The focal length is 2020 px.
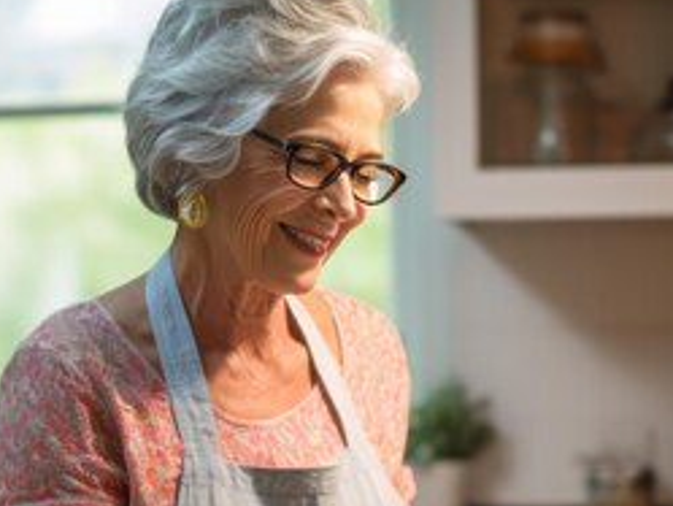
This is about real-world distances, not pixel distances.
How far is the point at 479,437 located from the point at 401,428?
132cm

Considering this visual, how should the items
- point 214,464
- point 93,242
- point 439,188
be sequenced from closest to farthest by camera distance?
1. point 214,464
2. point 439,188
3. point 93,242

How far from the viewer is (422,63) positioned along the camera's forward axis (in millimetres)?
3570

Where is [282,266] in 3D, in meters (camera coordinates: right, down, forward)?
(-0.05, 0.01, 2.01)

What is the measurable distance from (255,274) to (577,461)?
5.44 feet

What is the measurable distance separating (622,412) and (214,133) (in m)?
1.74

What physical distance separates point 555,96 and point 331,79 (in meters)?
1.38

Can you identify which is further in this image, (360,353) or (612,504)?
(612,504)

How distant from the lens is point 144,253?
12.7ft

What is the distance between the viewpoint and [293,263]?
6.59ft

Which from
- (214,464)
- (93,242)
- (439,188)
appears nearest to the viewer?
(214,464)

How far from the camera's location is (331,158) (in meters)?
2.01

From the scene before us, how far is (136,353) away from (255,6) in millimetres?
363

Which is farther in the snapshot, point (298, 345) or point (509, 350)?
point (509, 350)

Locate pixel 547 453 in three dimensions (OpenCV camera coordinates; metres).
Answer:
(0.37, 0.35, 3.58)

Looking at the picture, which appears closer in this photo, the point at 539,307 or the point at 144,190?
the point at 144,190

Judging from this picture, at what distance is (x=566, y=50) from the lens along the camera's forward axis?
132 inches

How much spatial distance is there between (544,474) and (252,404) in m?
1.58

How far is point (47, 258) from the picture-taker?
12.8 ft

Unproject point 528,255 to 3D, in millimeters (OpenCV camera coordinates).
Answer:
(340, 5, 3597)

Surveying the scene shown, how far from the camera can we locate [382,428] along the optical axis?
86.8 inches

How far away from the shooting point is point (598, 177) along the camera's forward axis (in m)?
3.28

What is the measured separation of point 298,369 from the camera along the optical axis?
2.16m
